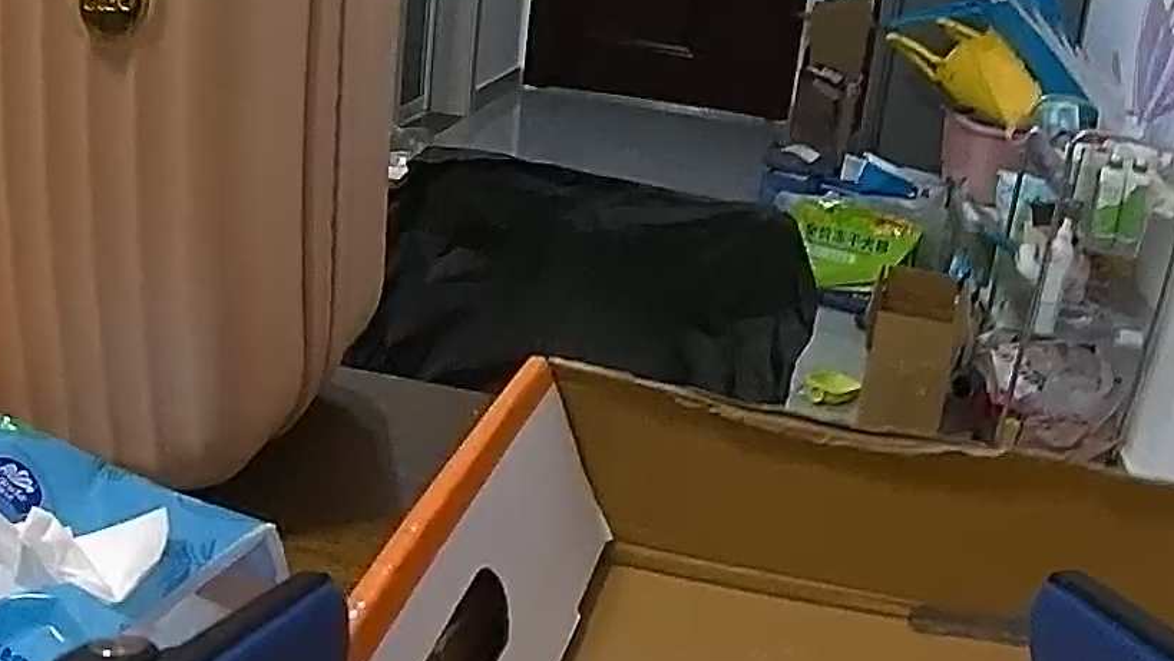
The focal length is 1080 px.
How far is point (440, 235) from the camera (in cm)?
115.9
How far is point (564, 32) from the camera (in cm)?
454.0
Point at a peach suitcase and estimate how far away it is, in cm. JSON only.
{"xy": [40, 69], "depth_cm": 27.4}
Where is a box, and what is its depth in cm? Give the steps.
Pixel: (916, 334)
Opposite edges: (868, 345), (956, 359)
Size in pixels = sqrt((956 - 868)^2 + (359 - 345)^2) = 89 px
True size ≈ 16.8 cm
Depth = focal length * true size / size in pixels = 1080 * 16.8 / 89 = 203.9 cm
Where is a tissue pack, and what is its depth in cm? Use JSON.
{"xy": [0, 554], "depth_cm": 21.3}
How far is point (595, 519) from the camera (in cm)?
34.6
